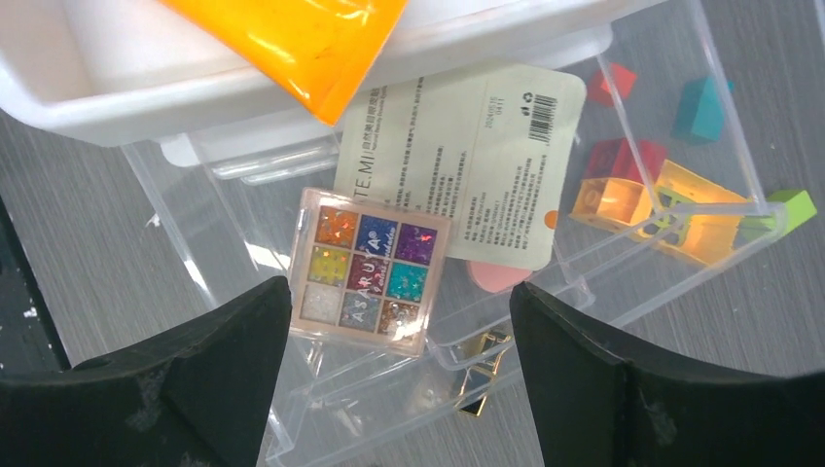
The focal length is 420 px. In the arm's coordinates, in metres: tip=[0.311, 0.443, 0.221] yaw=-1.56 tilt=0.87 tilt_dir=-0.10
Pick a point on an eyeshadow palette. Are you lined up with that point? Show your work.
Eyeshadow palette: at (371, 247)
Going straight down, the gripper lands at: (385, 275)
Error right in the image ≈ -0.007 m
Error up in the image ≈ 0.013 m
Image right, in the arm's axes = (cos(yaw), sin(yaw)) = (cos(-1.56), sin(-1.56)) = (0.011, -1.000)
Image up, in the arm's axes = (-sin(yaw), cos(yaw)) = (1.000, 0.011)
Move = error right · image right + error up · image up = -0.007 · (0.011, -1.000) + 0.013 · (1.000, 0.011) = (0.013, 0.007) m
Goal = tip + move = (0.311, 0.443) + (0.013, 0.007) = (0.324, 0.450) m
Distance to move = √(0.013² + 0.007²) = 0.015 m
Lined up (within 0.02 m)? 0.015 < 0.02, so yes
